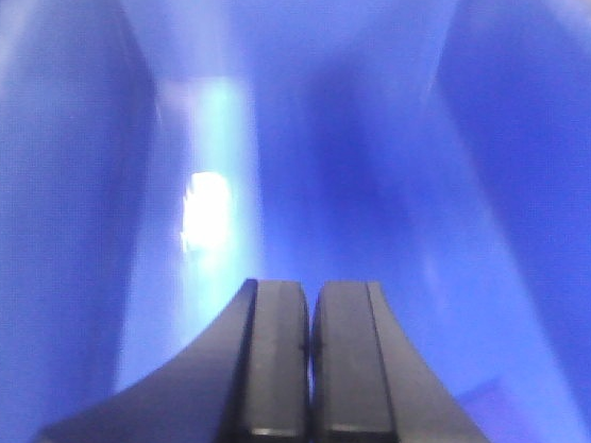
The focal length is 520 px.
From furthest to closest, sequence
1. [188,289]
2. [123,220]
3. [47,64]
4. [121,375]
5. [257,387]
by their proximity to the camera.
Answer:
[123,220] > [188,289] > [121,375] > [47,64] > [257,387]

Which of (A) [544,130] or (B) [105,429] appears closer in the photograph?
(B) [105,429]

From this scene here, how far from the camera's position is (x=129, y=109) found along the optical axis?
47.3 cm

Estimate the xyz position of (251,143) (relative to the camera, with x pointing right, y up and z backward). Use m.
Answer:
(-0.041, 0.072, -0.481)

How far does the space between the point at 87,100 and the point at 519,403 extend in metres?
0.356

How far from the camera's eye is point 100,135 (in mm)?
398

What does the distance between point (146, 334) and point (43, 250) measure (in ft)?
0.324

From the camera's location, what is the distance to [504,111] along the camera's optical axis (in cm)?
40.7

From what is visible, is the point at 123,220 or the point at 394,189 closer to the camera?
the point at 123,220

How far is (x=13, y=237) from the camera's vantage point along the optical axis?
26.3 centimetres

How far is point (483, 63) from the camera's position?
0.436m

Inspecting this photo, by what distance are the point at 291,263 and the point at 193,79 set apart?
235 mm

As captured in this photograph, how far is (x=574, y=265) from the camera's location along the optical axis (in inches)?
13.20

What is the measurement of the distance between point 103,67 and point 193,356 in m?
0.386

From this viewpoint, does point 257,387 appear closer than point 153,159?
Yes

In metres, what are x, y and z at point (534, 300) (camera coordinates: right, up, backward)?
(0.169, -0.056, -0.377)

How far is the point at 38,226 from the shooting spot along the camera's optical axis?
29.0cm

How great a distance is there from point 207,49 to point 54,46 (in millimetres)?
189

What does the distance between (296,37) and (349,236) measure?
8.20 inches

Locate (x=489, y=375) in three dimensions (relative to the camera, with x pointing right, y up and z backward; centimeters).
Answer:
(12.6, -10.0, -34.7)

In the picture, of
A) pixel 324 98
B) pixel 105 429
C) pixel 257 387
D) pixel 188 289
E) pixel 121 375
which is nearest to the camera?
pixel 105 429

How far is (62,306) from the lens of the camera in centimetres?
31.4

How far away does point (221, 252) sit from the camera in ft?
1.328
